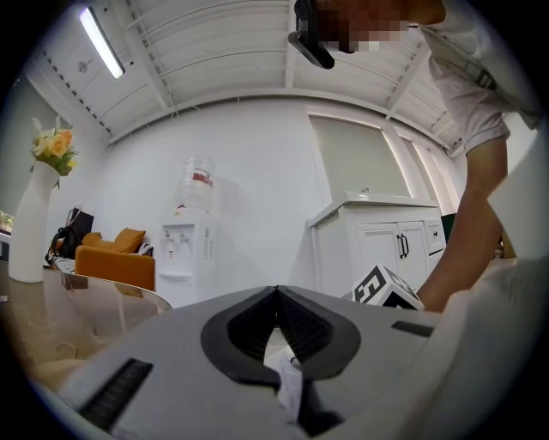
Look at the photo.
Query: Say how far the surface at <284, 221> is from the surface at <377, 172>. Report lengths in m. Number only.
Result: 1.505
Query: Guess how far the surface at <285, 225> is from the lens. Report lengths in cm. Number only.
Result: 102.2
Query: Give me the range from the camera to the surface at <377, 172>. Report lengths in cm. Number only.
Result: 142.5
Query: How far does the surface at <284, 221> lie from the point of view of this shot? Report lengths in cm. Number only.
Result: 103.2
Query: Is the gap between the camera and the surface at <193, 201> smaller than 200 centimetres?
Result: Yes
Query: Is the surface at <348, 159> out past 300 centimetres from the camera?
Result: No
